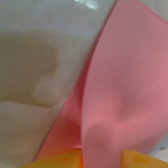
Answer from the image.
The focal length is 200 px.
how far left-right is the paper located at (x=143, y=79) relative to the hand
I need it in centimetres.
That's 2.0 cm to the right.

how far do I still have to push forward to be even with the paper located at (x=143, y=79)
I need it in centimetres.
1.7 cm ahead.

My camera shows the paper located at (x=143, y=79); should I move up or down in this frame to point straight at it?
Up.

